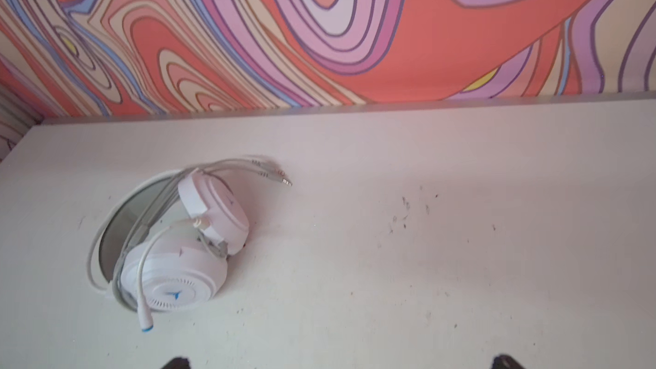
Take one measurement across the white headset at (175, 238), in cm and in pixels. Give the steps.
Actual span ≈ 23.8 cm
Edge pixels: (118, 301), (249, 159)
Span in the image = √((249 − 118)² + (301 − 159)²) = 193 px
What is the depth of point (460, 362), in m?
0.286
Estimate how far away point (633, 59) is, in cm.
39.5
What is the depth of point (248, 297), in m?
0.363
